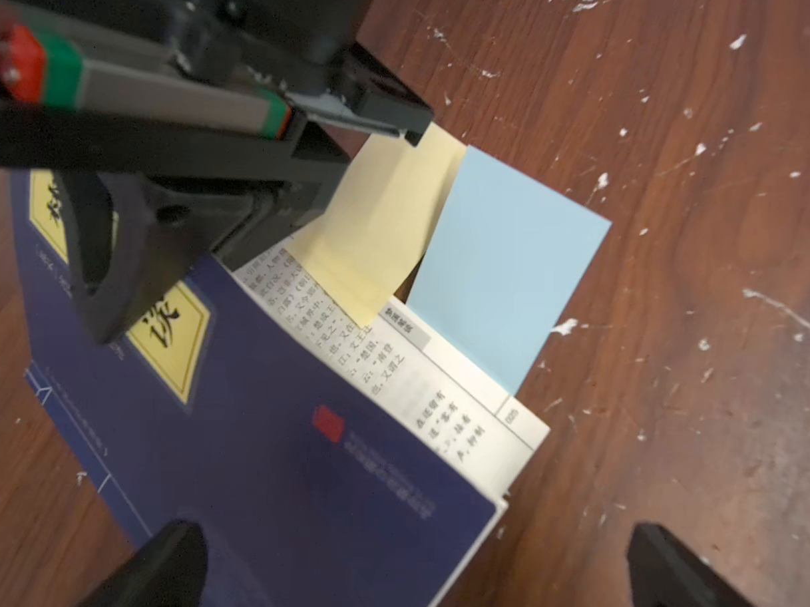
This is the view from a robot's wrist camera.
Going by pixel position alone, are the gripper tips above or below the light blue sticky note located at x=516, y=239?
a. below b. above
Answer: a
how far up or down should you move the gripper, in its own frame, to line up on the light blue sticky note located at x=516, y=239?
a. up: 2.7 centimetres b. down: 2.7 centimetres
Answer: a
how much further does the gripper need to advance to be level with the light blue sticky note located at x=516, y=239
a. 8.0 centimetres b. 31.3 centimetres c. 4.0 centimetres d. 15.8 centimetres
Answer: a
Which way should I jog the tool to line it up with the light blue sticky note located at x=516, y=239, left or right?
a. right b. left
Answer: a
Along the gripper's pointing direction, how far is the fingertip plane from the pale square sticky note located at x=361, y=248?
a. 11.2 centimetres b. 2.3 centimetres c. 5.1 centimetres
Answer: a
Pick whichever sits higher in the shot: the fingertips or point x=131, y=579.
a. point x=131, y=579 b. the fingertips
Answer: b
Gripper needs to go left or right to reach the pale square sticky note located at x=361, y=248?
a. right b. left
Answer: b
